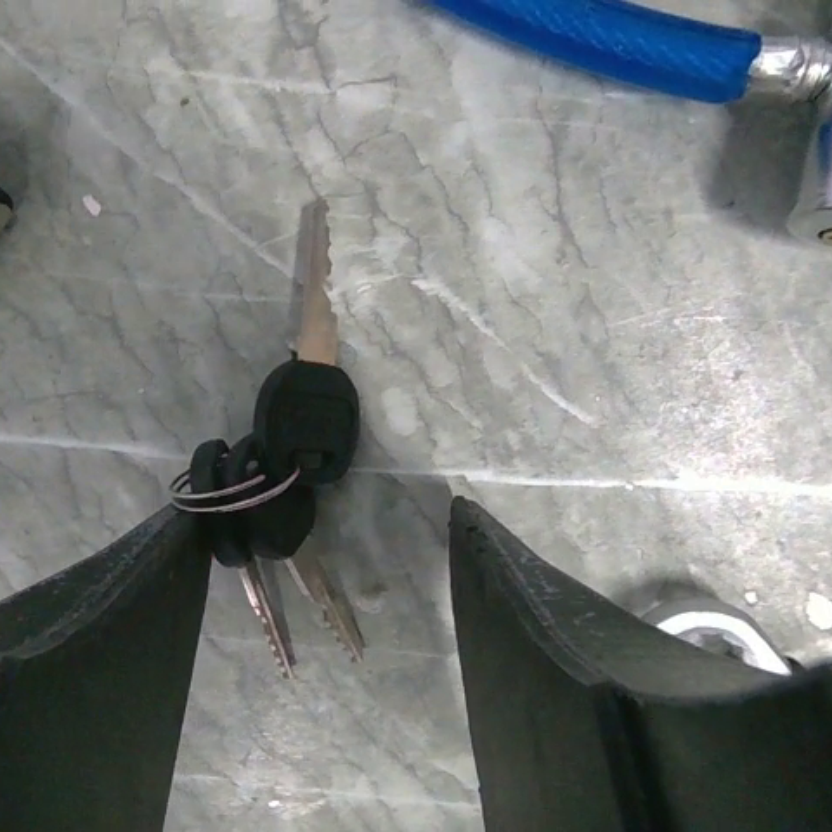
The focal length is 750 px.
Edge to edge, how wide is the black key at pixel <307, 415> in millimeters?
20
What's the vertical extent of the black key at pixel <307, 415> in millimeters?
17
